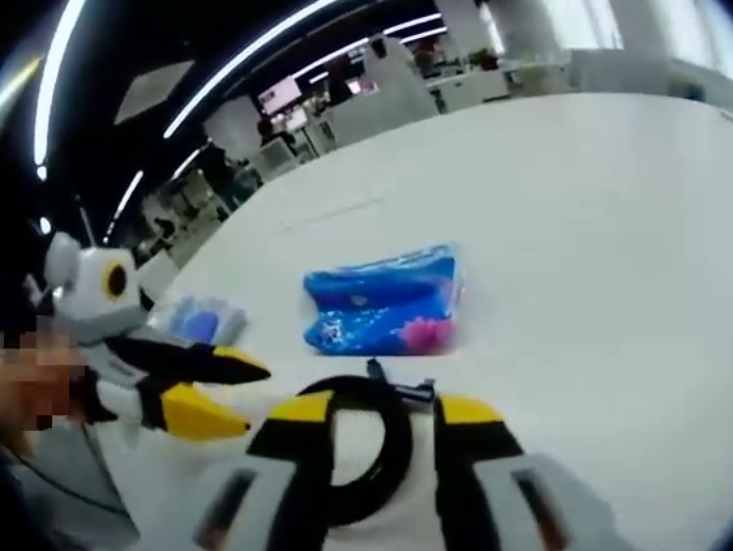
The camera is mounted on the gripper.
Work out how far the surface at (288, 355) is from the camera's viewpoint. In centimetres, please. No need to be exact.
25
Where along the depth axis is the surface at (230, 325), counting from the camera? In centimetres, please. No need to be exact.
31
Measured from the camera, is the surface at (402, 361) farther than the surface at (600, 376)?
yep
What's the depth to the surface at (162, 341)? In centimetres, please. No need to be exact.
17
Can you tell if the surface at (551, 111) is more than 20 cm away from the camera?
yep
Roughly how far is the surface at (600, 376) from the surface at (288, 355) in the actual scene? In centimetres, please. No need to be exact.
25
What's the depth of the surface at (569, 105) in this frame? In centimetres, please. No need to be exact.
48
